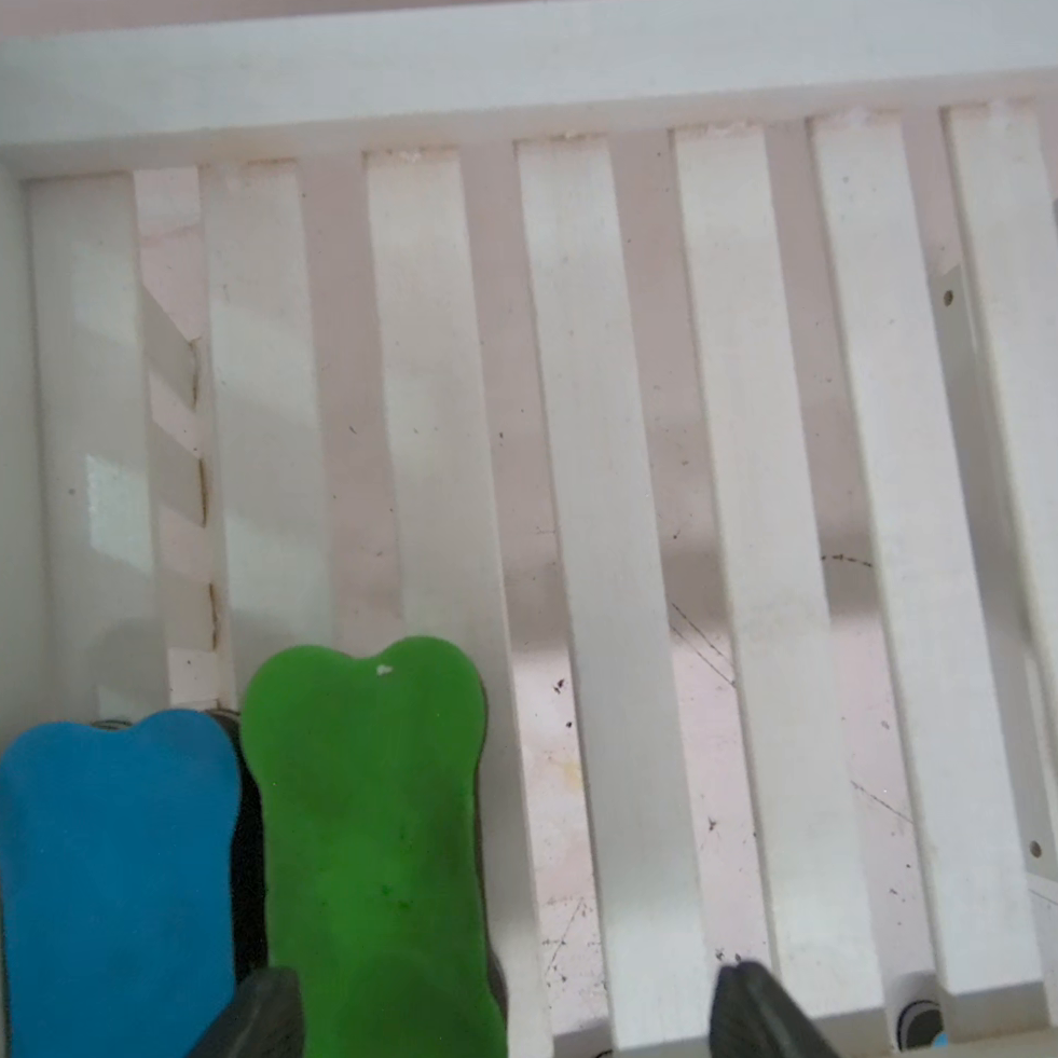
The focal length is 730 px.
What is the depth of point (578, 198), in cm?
14.4
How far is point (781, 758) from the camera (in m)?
0.135
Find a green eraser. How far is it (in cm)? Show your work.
Location: (359, 732)
Endpoints: (265, 905), (480, 886)
Size in pixels = sqrt((480 - 265)^2 + (905 - 886)^2) = 216 px
True size ≈ 3.3 cm
Distance = focal length * true size / size in pixels = 730 * 3.3 / 216 = 11.2 cm
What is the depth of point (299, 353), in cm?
13.9
